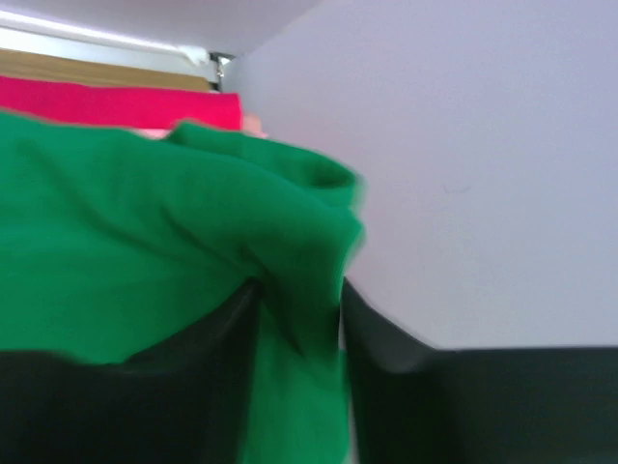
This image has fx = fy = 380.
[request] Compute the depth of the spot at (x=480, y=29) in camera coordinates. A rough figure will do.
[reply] Somewhere near 22 centimetres.
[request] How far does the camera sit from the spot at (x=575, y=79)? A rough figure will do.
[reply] I'd estimate 19 centimetres.
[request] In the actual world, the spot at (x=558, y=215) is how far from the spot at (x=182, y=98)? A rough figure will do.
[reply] ~25 centimetres
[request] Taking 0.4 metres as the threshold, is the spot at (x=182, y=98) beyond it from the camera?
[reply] no
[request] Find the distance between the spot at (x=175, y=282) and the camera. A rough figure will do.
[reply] I'd say 16 centimetres.
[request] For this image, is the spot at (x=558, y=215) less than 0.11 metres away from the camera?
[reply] no
